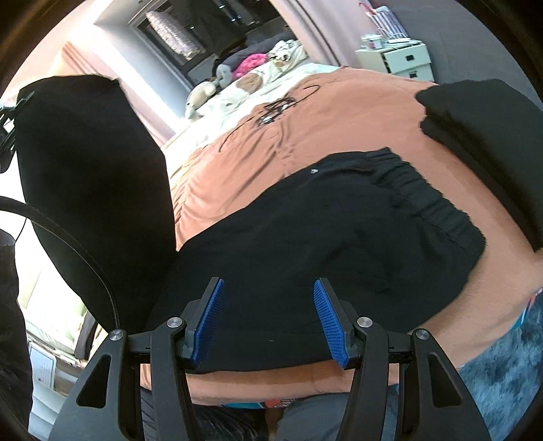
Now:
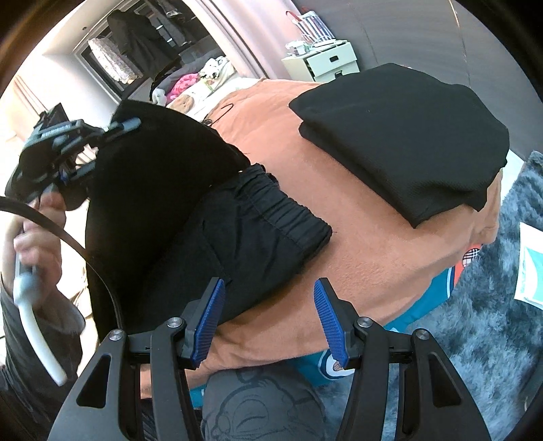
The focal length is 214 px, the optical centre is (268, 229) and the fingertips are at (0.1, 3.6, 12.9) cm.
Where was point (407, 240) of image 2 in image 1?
[531, 263]
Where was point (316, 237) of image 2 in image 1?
[480, 248]
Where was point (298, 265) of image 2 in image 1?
[467, 276]
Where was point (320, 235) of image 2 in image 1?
[481, 247]
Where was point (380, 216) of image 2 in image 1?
[513, 235]
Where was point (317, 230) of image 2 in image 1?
[480, 241]
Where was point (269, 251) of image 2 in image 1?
[444, 256]
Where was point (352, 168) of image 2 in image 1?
[488, 179]
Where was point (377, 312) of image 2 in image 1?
[494, 330]
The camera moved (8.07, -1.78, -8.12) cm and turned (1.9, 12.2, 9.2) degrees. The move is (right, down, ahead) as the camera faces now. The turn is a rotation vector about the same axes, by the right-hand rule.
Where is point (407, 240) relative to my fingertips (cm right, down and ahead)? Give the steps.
Same point in image 1: (531, 263)
Lens distortion: too large to triangulate
Estimated depth ≈ 19.2 cm
Right of the camera ≈ 14.8 cm
Down from the camera ≈ 1.2 cm
From the fingertips = (right, down, depth) - fingertips = (14.8, 1.2, 19.2) - (0.1, 3.6, 12.9) = (14.7, -2.4, 6.3) cm
If I closed now, would that point be between the fingertips? no
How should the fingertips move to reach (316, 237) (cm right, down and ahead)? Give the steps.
Same point in image 1: (480, 248)
Lens distortion: too large to triangulate
Estimated depth ≈ 20.6 cm
Right of the camera = (x - centre x) × depth / focal length = (316 - 268) × 20.6 / 214 = 4.6 cm
Down from the camera = (y - centre y) × depth / focal length = (237 - 229) × 20.6 / 214 = 0.8 cm
From the fingertips = (right, down, depth) - fingertips = (4.6, 0.8, 20.6) - (0.1, 3.6, 12.9) = (4.5, -2.8, 7.7) cm
If I closed now, would that point be between the fingertips? no
